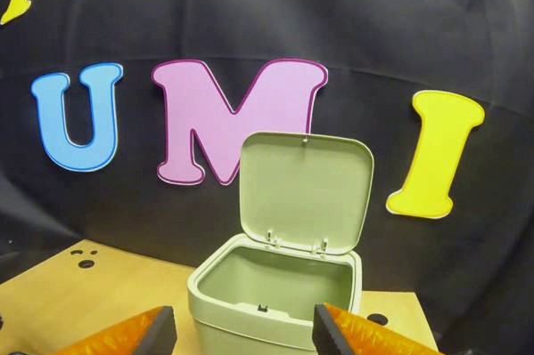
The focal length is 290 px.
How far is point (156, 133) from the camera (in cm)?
58.8
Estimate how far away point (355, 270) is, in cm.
34.8
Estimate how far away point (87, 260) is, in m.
0.786
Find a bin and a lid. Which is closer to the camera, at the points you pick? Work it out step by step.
Bin: pixel (283, 267), depth ≈ 45.7 cm
Lid: pixel (303, 171), depth ≈ 39.1 cm
Compare the depths: 39.1 < 45.7
Answer: lid
